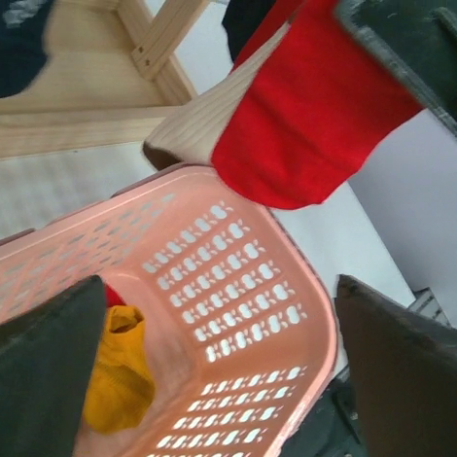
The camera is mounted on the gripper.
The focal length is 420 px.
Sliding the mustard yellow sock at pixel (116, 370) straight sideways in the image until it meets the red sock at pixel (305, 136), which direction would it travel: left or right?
right
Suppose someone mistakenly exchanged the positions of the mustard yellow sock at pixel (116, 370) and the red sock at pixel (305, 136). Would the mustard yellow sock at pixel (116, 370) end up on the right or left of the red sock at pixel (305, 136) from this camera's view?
right
